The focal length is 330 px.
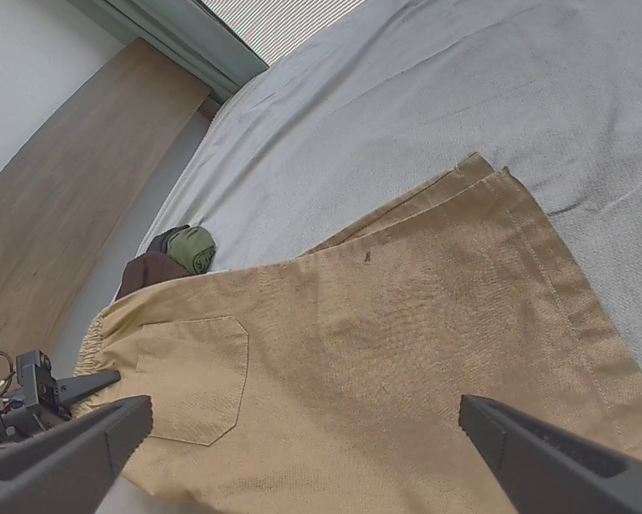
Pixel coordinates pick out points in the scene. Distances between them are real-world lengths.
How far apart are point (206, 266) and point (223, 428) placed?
0.310 meters

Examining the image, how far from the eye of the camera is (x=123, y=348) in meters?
0.331

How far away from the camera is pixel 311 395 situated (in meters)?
0.252

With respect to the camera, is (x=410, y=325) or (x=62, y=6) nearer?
(x=410, y=325)

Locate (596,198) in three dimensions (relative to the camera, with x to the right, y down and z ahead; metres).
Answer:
(0.180, -0.035, 0.178)

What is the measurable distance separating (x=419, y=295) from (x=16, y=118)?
1.263 meters

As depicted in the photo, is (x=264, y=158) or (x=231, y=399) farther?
(x=264, y=158)

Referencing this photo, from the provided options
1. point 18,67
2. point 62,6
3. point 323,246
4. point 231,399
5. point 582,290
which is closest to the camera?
point 582,290

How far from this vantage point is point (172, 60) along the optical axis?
1160 mm

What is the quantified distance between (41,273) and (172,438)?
798 millimetres

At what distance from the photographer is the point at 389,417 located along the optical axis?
212mm

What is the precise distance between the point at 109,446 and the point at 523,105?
353mm

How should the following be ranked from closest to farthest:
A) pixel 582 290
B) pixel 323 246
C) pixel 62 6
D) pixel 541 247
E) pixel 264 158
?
pixel 582 290
pixel 541 247
pixel 323 246
pixel 264 158
pixel 62 6

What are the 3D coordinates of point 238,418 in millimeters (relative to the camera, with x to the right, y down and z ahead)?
(-69, 138, 262)

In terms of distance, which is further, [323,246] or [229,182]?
[229,182]

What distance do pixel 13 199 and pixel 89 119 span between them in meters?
0.372

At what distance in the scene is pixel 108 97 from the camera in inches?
37.74

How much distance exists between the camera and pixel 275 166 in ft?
1.828

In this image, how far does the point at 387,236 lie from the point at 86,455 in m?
0.254

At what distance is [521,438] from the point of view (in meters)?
0.066

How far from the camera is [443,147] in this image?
30.3 cm

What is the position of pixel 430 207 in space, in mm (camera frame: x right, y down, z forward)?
(89, -39, 262)

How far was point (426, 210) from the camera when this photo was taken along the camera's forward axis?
263mm
